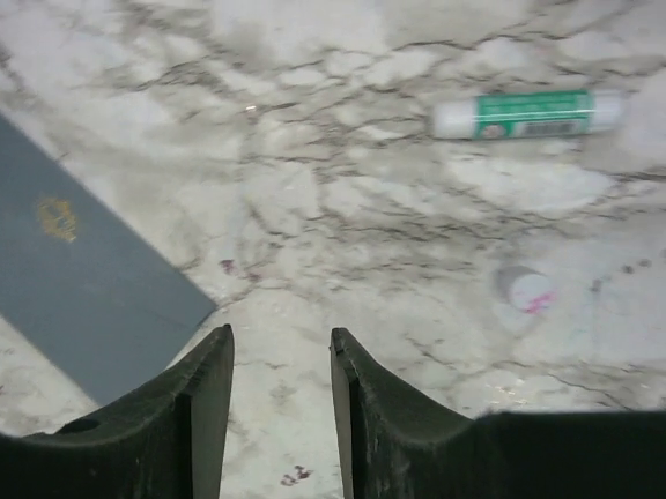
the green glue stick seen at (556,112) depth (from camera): 19.8 centimetres
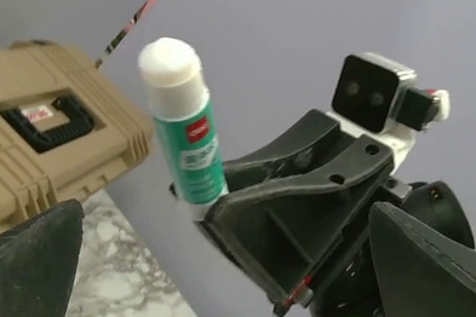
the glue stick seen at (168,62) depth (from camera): 13.9 centimetres
